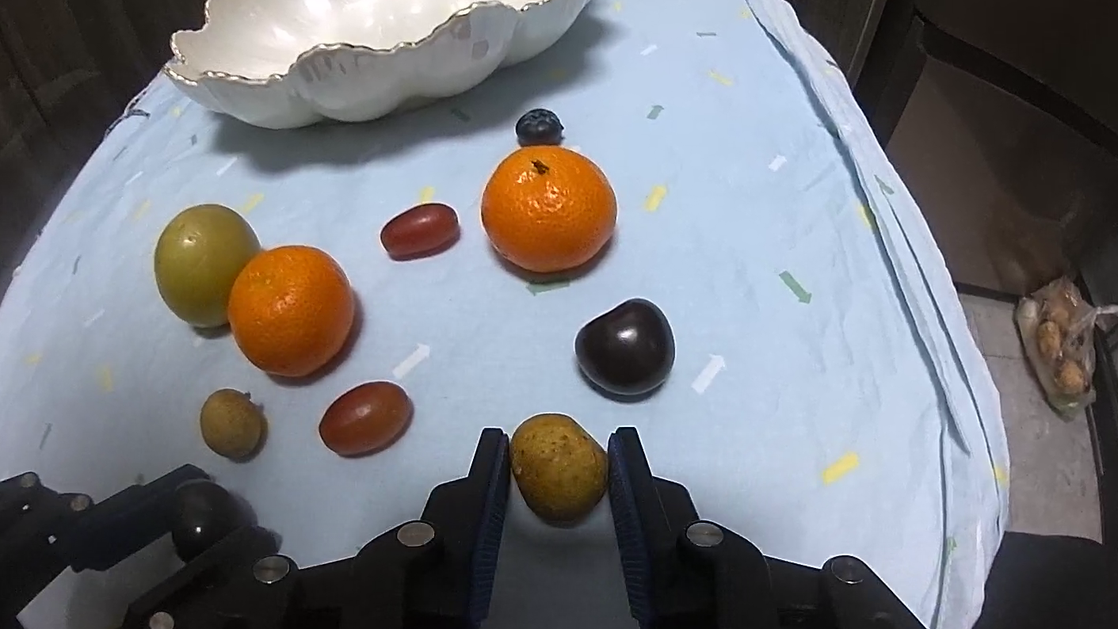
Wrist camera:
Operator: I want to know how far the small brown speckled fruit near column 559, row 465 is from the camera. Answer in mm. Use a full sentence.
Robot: From the lens, the small brown speckled fruit near column 559, row 465 is about 110 mm away.
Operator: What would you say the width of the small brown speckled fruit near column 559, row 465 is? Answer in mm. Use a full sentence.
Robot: Measured across, the small brown speckled fruit near column 559, row 465 comes to 28 mm.
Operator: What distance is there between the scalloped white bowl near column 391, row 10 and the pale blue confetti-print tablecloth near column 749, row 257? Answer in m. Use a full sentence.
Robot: From the scalloped white bowl near column 391, row 10 to the pale blue confetti-print tablecloth near column 749, row 257 it is 0.318 m.
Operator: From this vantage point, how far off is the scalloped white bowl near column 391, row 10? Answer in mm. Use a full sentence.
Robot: The scalloped white bowl near column 391, row 10 sits 306 mm from the camera.
